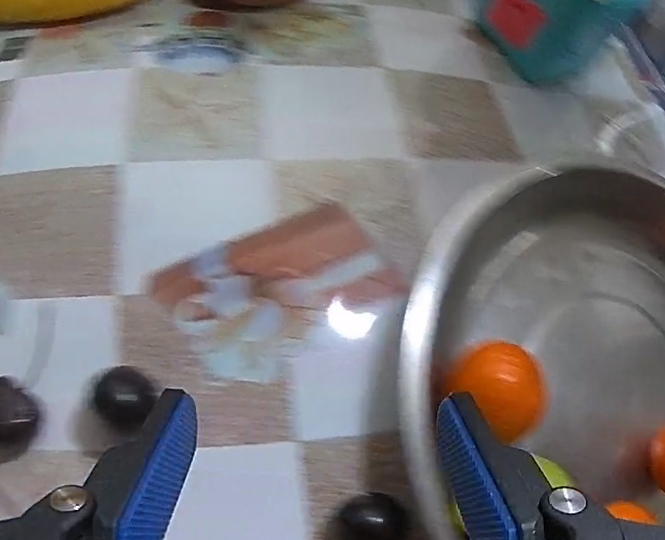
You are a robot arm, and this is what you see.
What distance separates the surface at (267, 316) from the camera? 0.200 metres, roughly.
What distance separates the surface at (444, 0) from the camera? 0.309 metres, roughly.
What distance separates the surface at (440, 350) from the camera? 0.187 metres, roughly.
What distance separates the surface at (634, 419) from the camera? 0.210 metres, roughly.
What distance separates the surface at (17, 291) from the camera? 0.184 metres, roughly.
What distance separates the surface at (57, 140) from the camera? 0.212 metres, roughly.
